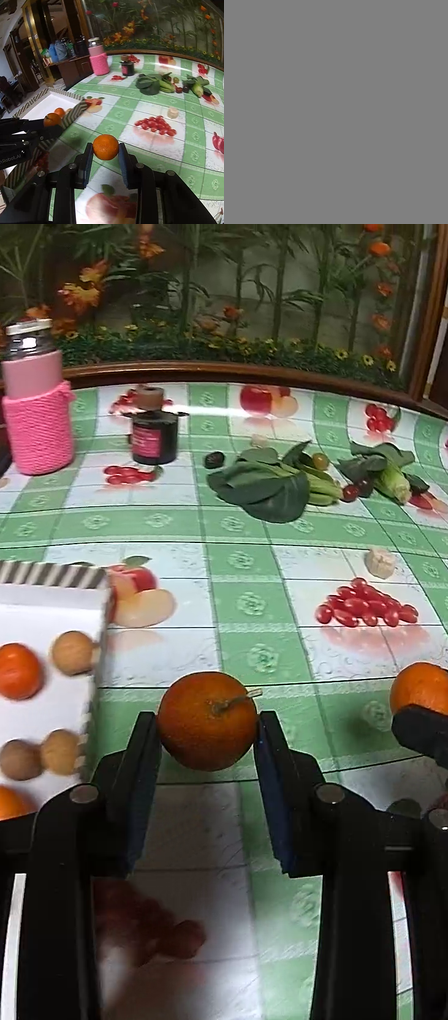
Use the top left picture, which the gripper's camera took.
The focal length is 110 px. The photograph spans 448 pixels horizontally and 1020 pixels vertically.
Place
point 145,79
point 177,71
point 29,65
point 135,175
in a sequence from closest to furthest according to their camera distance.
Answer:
point 135,175
point 145,79
point 177,71
point 29,65

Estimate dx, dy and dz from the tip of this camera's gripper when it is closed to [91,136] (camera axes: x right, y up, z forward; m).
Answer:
(-0.037, -0.009, 0.099)

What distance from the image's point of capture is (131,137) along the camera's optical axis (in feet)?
0.68

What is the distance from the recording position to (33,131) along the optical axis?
103 mm

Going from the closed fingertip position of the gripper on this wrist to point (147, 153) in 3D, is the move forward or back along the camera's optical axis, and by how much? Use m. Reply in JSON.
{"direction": "forward", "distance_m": 0.049}

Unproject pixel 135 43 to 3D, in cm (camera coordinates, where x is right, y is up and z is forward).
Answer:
(30.0, 83.6, 106.5)

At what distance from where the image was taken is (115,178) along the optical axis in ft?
0.49

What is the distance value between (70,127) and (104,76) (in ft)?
1.06

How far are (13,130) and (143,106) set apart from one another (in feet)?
0.96

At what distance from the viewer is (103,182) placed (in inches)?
5.71

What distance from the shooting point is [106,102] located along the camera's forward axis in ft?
1.03

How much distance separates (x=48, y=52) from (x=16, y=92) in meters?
2.35

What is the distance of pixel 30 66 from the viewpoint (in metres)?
2.62

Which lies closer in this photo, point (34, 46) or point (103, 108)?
point (103, 108)

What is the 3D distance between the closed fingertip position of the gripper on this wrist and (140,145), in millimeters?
93

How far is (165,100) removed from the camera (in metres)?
0.28

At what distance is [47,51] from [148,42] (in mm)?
1623

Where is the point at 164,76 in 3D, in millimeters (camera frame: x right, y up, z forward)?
(188, 128, 331)

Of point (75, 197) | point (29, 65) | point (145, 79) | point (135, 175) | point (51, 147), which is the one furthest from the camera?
point (29, 65)

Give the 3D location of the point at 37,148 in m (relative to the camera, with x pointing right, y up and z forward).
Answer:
(-0.165, -0.079, 0.181)

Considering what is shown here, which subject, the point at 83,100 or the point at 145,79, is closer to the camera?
the point at 83,100

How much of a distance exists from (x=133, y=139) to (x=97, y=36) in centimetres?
149.9

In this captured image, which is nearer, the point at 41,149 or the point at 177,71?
the point at 41,149

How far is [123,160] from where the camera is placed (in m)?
0.09

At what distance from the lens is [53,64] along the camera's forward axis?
1.48 m

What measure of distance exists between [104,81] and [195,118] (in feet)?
1.17

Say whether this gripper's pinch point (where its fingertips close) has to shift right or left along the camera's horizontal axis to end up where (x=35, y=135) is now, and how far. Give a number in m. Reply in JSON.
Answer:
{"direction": "left", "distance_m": 0.082}
